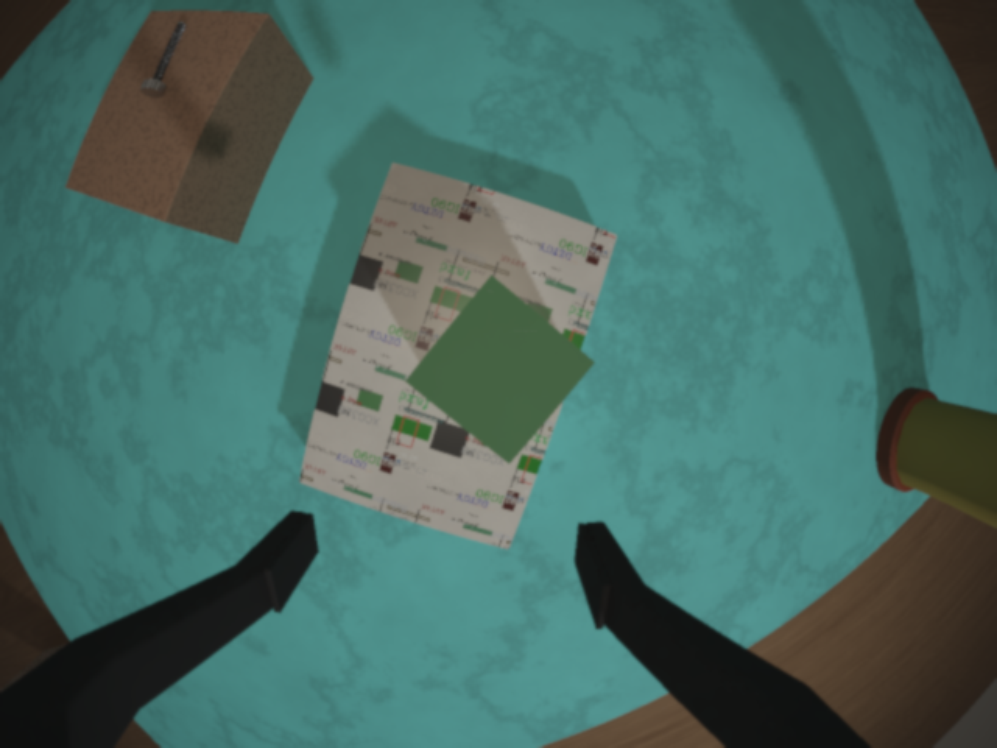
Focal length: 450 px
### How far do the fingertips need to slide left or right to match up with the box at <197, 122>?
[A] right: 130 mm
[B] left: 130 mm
[B] left: 130 mm

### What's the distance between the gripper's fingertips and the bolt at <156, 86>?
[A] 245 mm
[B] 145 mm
[A] 245 mm

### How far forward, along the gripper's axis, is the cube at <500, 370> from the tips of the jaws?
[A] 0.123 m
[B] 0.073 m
[B] 0.073 m

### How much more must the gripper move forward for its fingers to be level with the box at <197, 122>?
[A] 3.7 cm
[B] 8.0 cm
[B] 8.0 cm

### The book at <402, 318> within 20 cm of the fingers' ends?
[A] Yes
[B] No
[A] Yes

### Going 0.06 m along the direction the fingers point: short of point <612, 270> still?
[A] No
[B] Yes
[B] Yes

